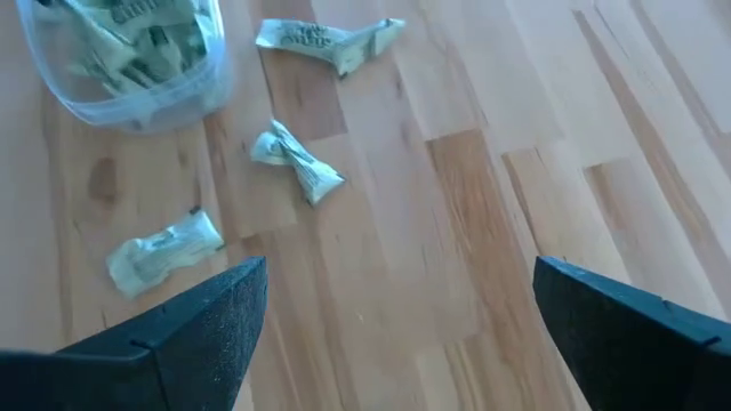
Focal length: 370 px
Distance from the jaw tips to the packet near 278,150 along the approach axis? 12.1 centimeters
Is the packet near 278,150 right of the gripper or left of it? left
